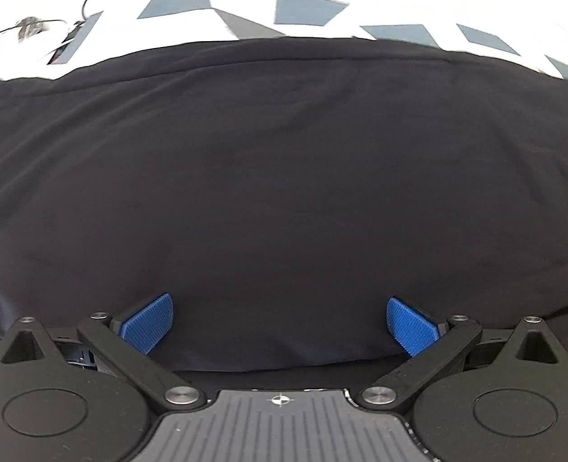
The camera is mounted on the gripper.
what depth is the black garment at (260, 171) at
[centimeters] 20 cm.
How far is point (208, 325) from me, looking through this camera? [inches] 6 in.
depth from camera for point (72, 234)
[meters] 0.17 m.
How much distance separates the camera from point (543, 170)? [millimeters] 203 mm.
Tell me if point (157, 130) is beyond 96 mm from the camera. Yes.
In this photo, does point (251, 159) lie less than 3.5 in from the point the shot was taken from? No.
